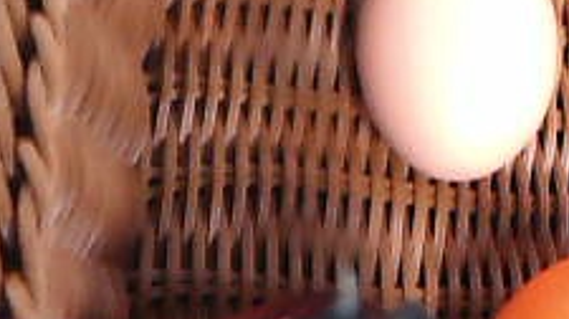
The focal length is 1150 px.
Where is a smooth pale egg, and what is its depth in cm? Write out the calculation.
Location: (458, 51)
Endpoints: (357, 50), (557, 50)
Apparent size = 557 - 357 = 200 px
Physical size ≈ 4.3 cm
Distance = focal length · physical size / apparent size = 1150 · 4.3 / 200 = 24.7 cm
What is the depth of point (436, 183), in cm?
26.6
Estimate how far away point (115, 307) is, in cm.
21.9
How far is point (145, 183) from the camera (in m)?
0.240
